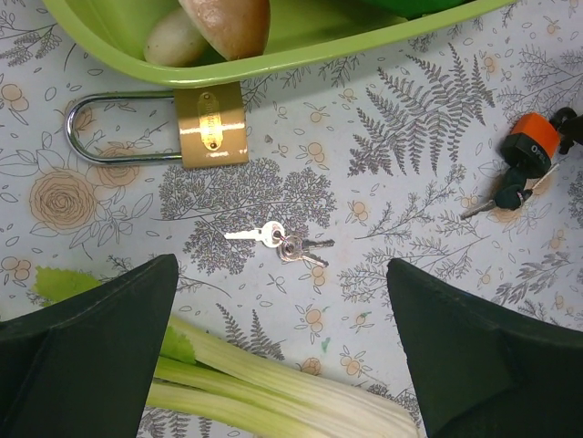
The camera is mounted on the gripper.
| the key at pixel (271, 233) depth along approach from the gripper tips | 9 centimetres. |
